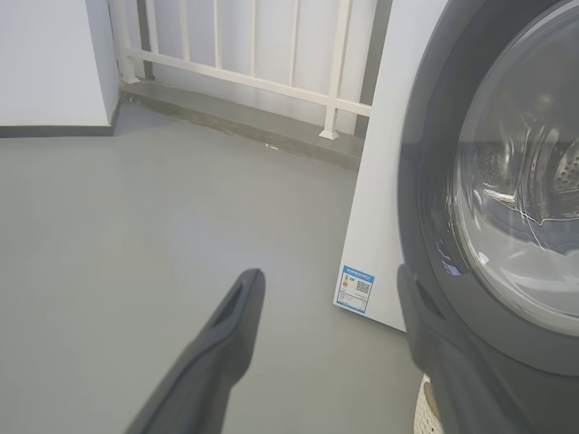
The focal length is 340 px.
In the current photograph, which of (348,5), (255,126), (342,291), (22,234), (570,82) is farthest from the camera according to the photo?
(255,126)

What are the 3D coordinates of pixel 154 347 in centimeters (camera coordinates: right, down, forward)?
(-23.2, 22.7, 62.4)

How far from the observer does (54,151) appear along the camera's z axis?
4.070 ft

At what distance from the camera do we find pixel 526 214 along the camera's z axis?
0.47 meters

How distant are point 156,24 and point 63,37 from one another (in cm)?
42.7

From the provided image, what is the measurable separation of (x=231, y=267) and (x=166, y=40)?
3.706 feet

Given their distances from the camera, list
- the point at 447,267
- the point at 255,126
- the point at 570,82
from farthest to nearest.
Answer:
the point at 255,126 → the point at 447,267 → the point at 570,82

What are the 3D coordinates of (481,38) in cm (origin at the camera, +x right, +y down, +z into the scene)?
(22.3, -21.1, 36.3)

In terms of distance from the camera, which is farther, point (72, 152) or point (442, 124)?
point (72, 152)

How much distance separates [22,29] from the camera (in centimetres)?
108.0

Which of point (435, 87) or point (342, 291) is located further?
point (342, 291)

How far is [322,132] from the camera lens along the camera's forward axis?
1343 millimetres

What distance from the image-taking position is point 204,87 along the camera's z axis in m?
1.56

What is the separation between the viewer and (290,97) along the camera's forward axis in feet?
4.65

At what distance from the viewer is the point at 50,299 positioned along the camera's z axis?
0.70 meters

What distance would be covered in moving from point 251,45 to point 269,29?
9.8 cm

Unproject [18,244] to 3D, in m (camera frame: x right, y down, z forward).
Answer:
(-0.603, 0.062, 0.829)

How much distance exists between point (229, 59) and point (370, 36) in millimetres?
589

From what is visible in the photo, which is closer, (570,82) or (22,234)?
(570,82)

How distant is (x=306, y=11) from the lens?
116.2 centimetres

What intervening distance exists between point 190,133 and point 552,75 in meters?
1.31

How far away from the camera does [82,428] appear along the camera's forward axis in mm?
499

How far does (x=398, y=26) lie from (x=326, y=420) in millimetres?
573
